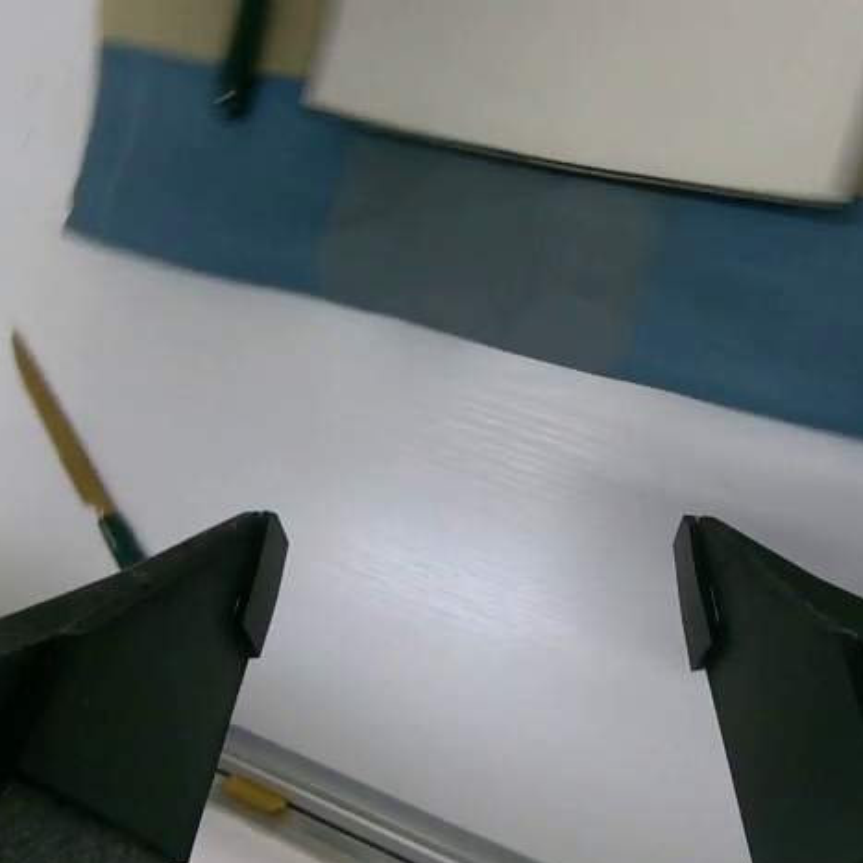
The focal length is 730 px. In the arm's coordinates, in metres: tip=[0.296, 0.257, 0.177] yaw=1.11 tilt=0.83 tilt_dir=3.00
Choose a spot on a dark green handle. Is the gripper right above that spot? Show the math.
Dark green handle: at (115, 531)
Where the gripper would land: (617, 451)
Offset right in the image ≈ -0.264 m
Offset up in the image ≈ -0.052 m
Image right, in the arm's axes = (cos(yaw), sin(yaw)) = (cos(1.11), sin(1.11)) = (0.445, 0.896)
Image up, in the arm's axes = (-sin(yaw), cos(yaw)) = (-0.896, 0.445)
Move = offset right × image right + offset up × image up = -0.264 × (0.445, 0.896) + (-0.052) × (-0.896, 0.445) = (-0.071, -0.260) m
Target = tip + move = (0.296, 0.257) + (-0.071, -0.260) = (0.225, -0.003) m
Length of the move = √((-0.071)² + (-0.260)²) = 0.270 m
Lined up (within 0.02 m)? 0.270 ≥ 0.02, so no
